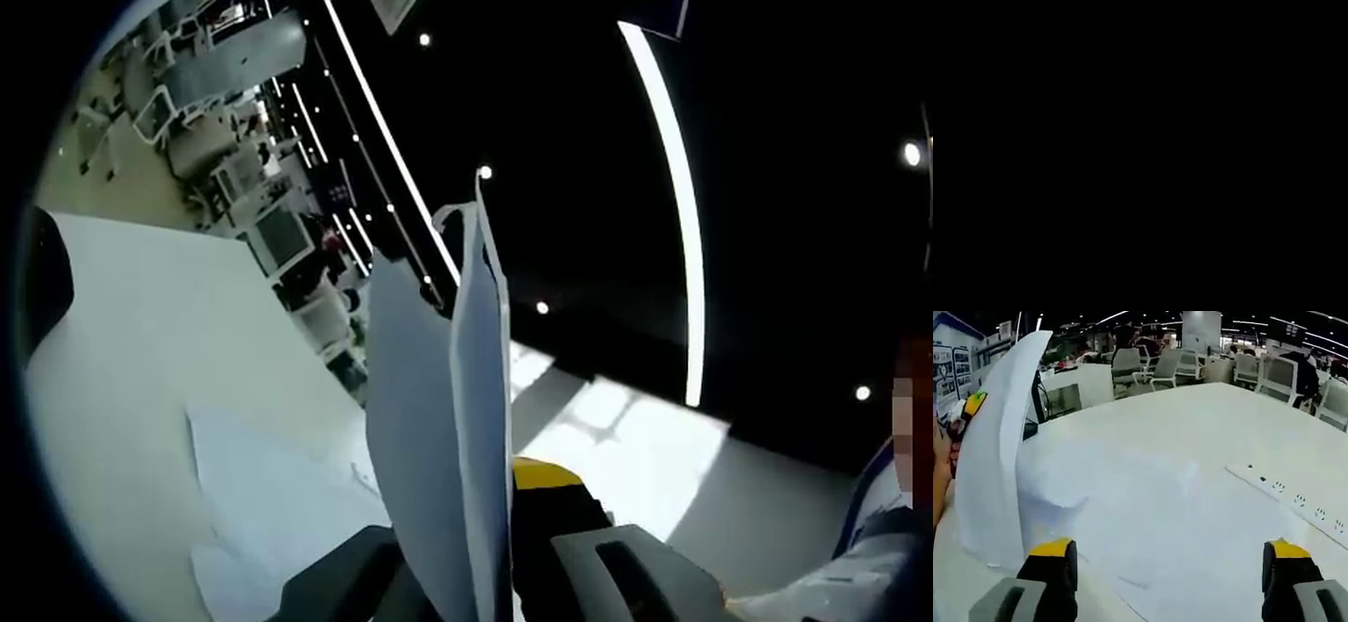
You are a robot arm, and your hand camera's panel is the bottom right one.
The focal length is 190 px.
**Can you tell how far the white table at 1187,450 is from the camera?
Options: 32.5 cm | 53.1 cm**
32.5 cm

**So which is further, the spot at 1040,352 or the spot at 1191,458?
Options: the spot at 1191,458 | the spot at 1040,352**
the spot at 1191,458

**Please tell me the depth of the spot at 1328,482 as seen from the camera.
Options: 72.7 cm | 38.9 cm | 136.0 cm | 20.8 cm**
20.8 cm

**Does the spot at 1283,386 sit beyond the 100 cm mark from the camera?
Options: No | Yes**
Yes

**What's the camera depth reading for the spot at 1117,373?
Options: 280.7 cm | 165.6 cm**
280.7 cm

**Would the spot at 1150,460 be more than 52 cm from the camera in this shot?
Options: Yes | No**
No

